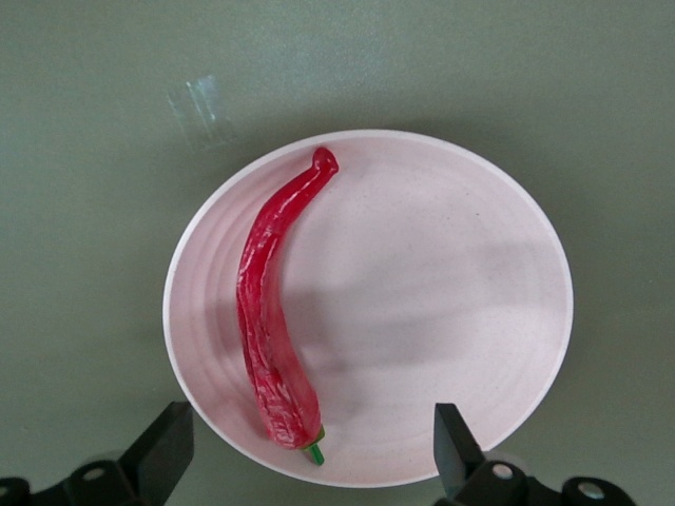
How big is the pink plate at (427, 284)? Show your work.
Real span ≈ 19.2 cm
Edge pixels: (164, 308), (572, 308)
Span in the image = 572 - 164 = 408 px
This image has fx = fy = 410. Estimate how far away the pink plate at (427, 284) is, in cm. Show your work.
Depth = focal length × real span / span in the image = 410 × 19.2 / 408 = 19.3 cm
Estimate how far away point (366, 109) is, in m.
0.19
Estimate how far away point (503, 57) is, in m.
0.18
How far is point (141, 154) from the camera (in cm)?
19.3
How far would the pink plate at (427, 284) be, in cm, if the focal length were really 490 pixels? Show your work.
Depth = focal length × real span / span in the image = 490 × 19.2 / 408 = 23.1 cm
